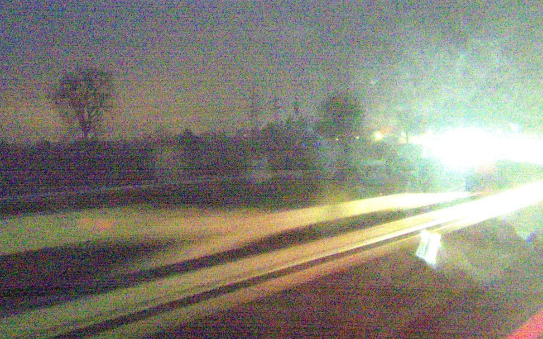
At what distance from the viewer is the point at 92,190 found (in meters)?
9.79

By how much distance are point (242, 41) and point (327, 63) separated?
541 mm

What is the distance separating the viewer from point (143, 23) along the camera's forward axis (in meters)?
1.89

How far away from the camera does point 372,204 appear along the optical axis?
11.6 metres

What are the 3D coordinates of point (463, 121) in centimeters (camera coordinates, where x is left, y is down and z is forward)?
(-3266, -821, 8296)

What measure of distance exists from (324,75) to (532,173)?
27.1 meters

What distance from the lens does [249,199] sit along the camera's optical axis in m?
9.90

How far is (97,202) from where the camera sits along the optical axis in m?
7.66

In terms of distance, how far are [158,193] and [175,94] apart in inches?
285

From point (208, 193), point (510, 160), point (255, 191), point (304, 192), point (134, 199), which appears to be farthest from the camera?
point (510, 160)

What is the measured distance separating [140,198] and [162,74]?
6910 millimetres

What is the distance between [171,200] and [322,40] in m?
6.60

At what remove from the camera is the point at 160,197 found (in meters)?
8.70

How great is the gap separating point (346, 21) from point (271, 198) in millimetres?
7838

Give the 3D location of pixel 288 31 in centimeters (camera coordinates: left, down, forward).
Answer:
(-9, -70, 235)

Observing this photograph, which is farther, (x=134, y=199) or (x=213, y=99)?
(x=134, y=199)

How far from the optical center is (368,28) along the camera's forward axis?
8.76 ft

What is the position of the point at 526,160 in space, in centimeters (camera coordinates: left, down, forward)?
(-1685, -67, 3296)

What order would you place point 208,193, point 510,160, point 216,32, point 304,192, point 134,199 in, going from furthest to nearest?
point 510,160
point 304,192
point 208,193
point 134,199
point 216,32

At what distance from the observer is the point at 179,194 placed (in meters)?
9.02

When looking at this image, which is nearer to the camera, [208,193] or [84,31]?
[84,31]

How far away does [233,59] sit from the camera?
2260mm

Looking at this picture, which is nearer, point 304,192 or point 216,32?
point 216,32
